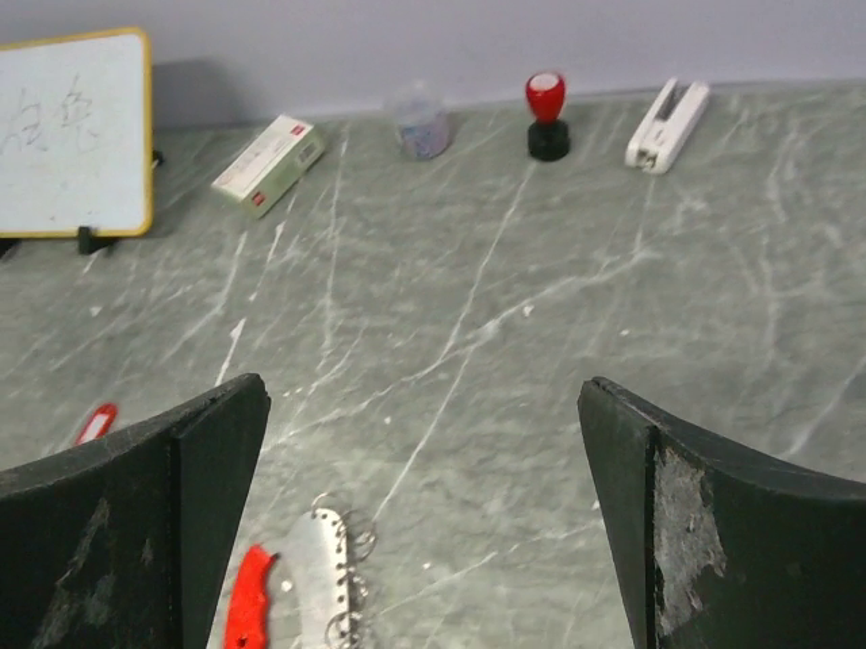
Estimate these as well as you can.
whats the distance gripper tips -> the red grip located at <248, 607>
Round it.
The red grip located at <248, 607> is 12in away.

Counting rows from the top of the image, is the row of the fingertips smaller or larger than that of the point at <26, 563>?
The row number is smaller for the fingertips.

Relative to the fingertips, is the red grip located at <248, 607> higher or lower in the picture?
In the picture, the red grip located at <248, 607> appears lower than the fingertips.

